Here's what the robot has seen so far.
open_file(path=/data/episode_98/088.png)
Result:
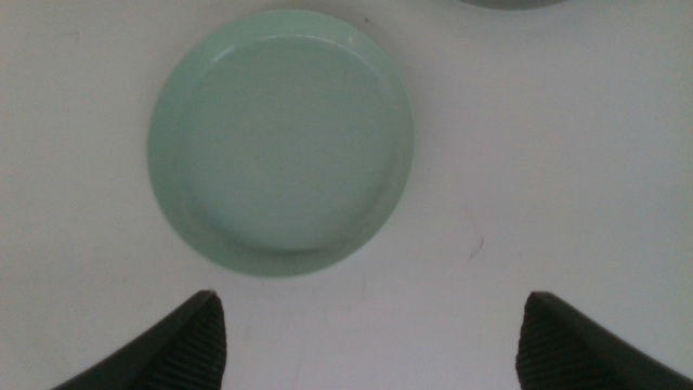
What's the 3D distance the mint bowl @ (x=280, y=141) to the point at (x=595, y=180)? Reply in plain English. Close to 21.4 centimeters.
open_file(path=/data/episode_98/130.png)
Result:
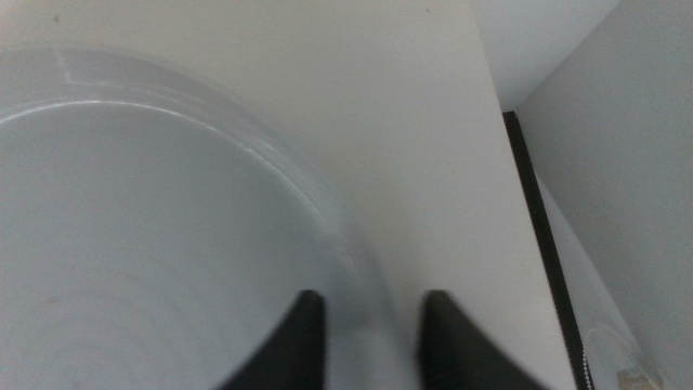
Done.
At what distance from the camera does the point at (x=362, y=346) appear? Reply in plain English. Around 12.8 centimeters.
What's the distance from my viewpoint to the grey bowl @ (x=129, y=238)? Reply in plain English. Close to 13.4 centimeters.
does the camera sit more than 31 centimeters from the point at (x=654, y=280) Yes.
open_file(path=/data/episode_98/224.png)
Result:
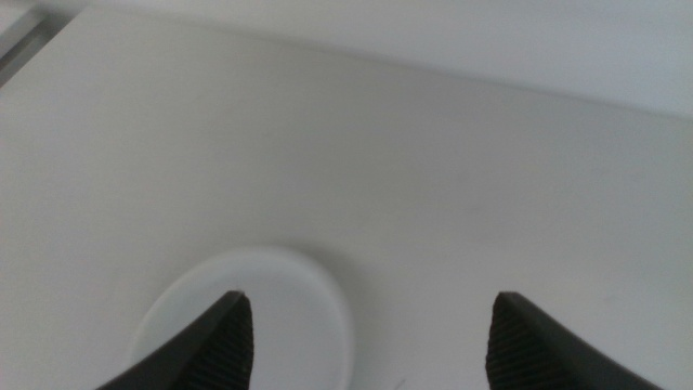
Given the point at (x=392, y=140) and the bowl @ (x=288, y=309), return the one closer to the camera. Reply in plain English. The bowl @ (x=288, y=309) is closest.
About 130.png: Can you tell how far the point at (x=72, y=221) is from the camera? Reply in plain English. I'd say 13.6 centimeters.
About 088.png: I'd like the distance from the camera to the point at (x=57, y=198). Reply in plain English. Maybe 35.9 centimeters.
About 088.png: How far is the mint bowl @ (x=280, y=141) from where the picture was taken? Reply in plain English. Somewhere near 35.2 centimeters.
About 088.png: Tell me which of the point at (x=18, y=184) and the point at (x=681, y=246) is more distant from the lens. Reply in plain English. The point at (x=18, y=184), I'd say.
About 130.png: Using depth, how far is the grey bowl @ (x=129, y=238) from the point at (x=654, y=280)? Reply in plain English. Straight line: 40.4 centimeters.
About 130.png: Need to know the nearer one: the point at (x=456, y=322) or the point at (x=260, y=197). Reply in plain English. The point at (x=456, y=322) is closer to the camera.
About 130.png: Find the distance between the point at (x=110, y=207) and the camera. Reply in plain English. Estimated at 13.5 centimeters.
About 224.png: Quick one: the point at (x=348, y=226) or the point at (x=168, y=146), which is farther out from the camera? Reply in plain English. The point at (x=168, y=146).
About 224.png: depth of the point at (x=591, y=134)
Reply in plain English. I'd say 49.7 centimeters.
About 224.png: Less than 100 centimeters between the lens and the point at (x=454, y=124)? Yes.
